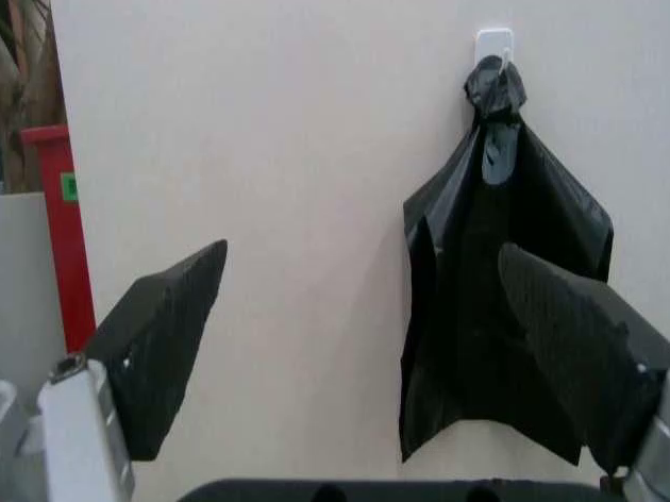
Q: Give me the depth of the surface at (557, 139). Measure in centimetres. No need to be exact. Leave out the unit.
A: 48
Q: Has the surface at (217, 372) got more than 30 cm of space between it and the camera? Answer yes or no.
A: Yes.
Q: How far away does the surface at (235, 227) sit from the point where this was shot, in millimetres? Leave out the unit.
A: 502
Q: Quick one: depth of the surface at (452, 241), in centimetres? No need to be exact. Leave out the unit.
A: 43
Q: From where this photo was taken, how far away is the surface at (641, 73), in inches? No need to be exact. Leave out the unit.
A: 18
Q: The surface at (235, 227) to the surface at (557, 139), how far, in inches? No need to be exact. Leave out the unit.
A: 18
